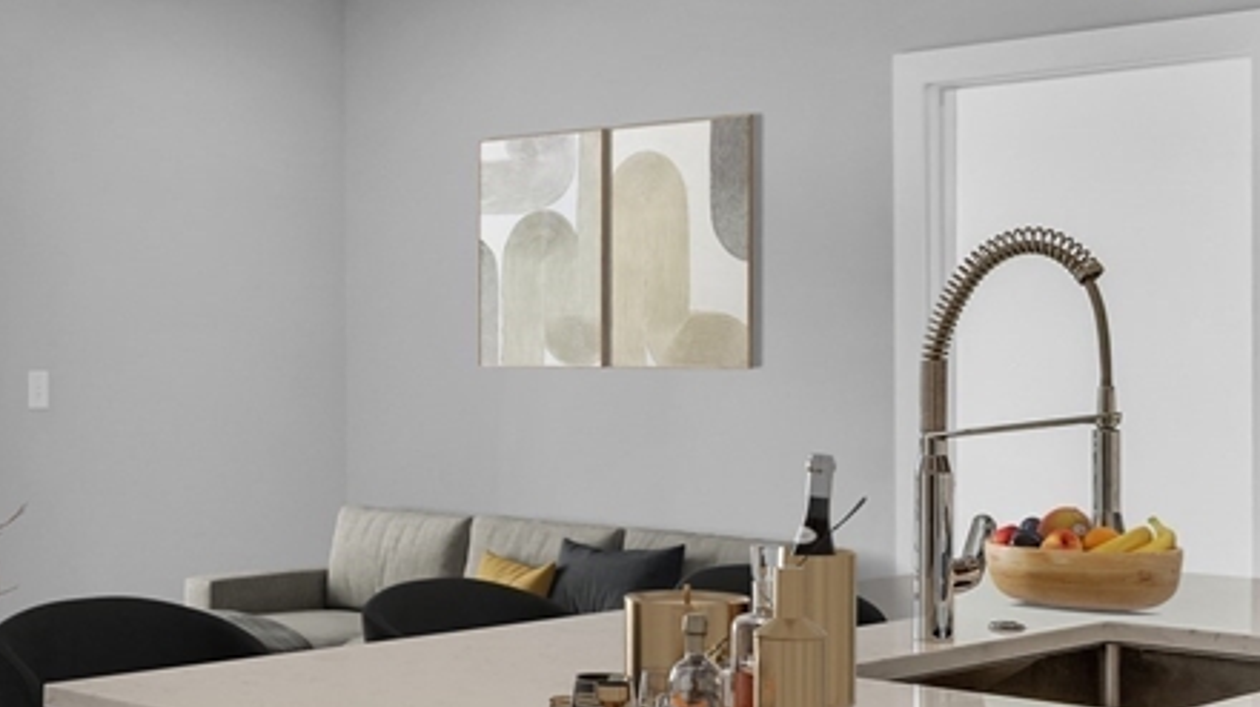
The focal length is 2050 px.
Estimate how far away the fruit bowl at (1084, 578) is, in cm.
281.4
